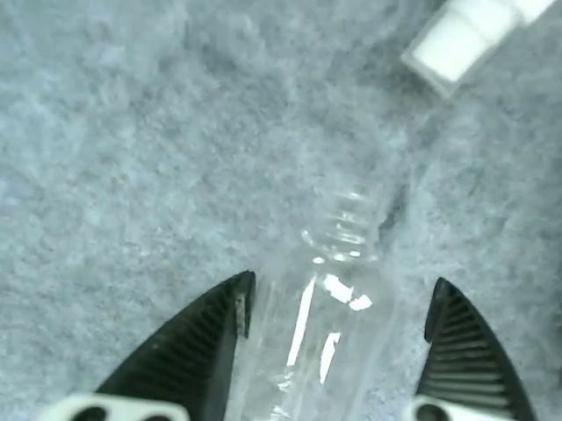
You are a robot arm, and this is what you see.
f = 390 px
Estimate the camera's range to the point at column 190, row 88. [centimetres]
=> Roughly 11.9 cm
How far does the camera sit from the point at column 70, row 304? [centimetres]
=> Roughly 14.6 cm
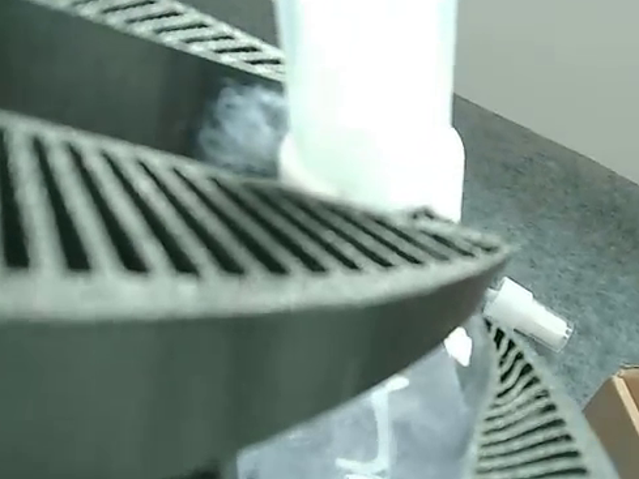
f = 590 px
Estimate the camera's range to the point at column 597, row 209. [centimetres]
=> Roughly 44.0 cm
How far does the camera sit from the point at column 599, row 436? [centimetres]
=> Roughly 23.6 cm
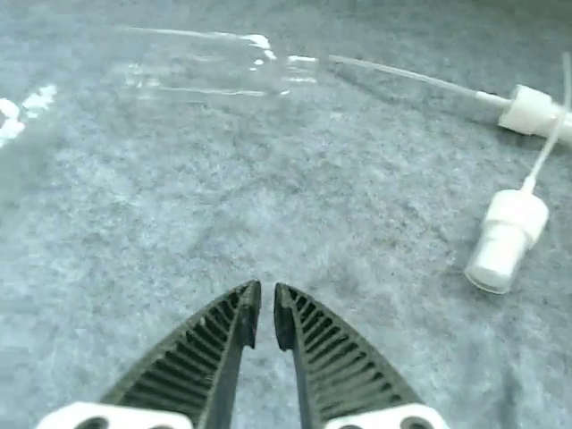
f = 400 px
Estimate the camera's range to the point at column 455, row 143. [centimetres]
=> Roughly 22.0 cm
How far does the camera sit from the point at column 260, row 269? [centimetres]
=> Roughly 18.0 cm
